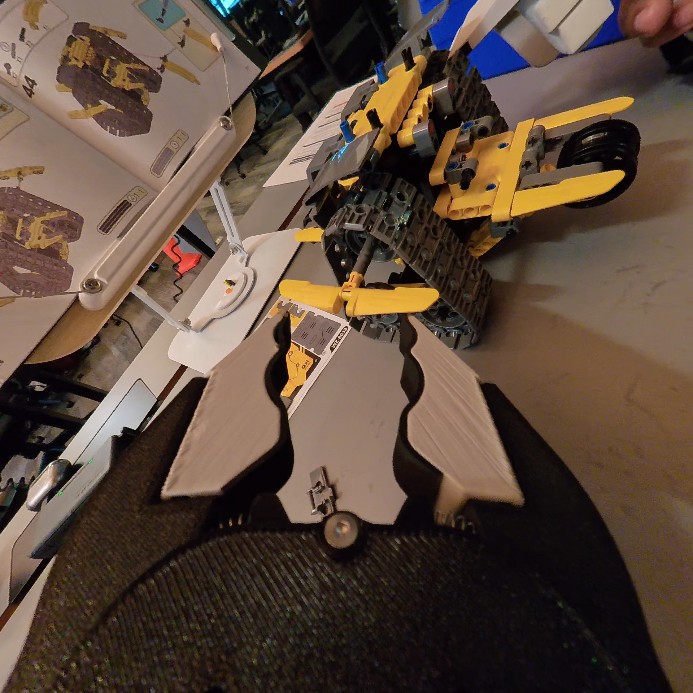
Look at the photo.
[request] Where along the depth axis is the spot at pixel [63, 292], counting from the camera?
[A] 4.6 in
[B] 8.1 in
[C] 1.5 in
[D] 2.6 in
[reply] [B] 8.1 in
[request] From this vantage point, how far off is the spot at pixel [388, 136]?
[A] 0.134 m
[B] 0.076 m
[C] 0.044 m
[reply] [A] 0.134 m
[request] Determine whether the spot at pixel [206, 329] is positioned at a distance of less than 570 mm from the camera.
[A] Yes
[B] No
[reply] [A] Yes
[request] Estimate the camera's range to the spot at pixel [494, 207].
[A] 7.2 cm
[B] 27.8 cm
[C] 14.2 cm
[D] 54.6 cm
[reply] [C] 14.2 cm
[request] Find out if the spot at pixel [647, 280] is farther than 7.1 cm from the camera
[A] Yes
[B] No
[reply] [A] Yes
